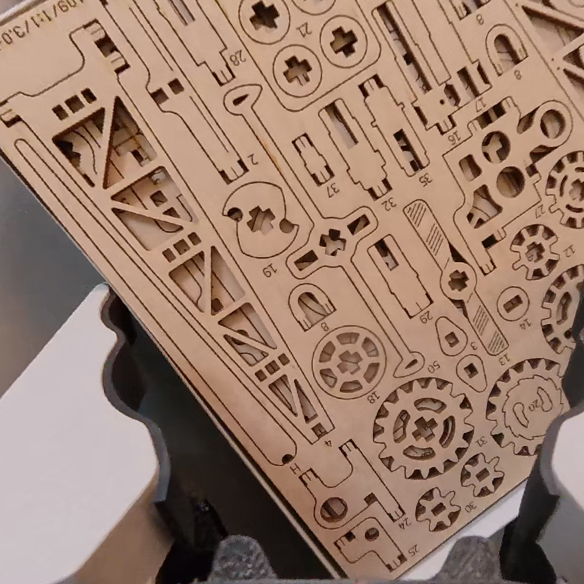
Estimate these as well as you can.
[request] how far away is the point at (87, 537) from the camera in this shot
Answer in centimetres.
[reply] Somewhere near 6.5 centimetres.
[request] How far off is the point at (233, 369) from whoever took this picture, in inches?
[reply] Its depth is about 4.9 inches.
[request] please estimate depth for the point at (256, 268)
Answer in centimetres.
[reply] 12.2 centimetres, roughly.
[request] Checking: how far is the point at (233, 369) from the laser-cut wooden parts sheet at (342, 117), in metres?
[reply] 0.072 metres
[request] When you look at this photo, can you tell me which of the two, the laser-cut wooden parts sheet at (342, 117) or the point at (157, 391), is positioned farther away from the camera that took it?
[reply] The point at (157, 391) sits farther back.
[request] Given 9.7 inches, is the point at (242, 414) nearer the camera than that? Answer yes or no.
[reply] Yes.
